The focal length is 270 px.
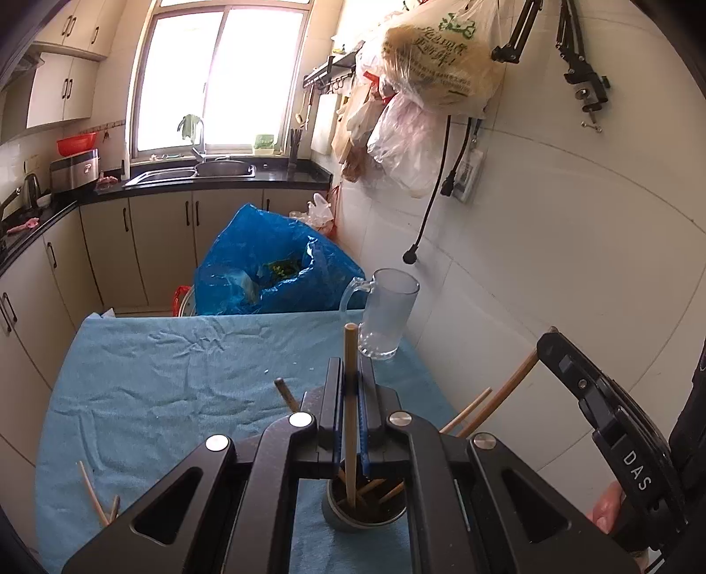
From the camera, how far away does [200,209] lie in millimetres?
1152

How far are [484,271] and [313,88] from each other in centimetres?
152.2

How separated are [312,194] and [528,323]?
120.7 cm

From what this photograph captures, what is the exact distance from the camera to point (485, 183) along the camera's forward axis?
0.453 metres

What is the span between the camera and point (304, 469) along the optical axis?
0.068 metres

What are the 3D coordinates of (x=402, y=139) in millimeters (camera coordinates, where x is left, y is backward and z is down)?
(-120, -543, -361)

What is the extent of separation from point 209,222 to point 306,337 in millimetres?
1053

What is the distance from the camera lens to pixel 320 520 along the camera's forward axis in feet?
0.783

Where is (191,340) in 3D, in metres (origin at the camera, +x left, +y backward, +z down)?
(0.287, -0.423, 0.079)

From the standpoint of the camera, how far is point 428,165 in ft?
1.827

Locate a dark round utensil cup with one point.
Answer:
[363, 507]

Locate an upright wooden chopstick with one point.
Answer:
[350,397]

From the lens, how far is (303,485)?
0.904 ft

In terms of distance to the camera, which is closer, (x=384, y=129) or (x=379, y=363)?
(x=379, y=363)

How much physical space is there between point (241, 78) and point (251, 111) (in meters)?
0.271

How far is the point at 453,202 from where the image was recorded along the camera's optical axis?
54.4cm

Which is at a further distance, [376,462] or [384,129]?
[384,129]

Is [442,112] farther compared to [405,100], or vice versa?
[405,100]

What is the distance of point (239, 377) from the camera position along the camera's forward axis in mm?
391
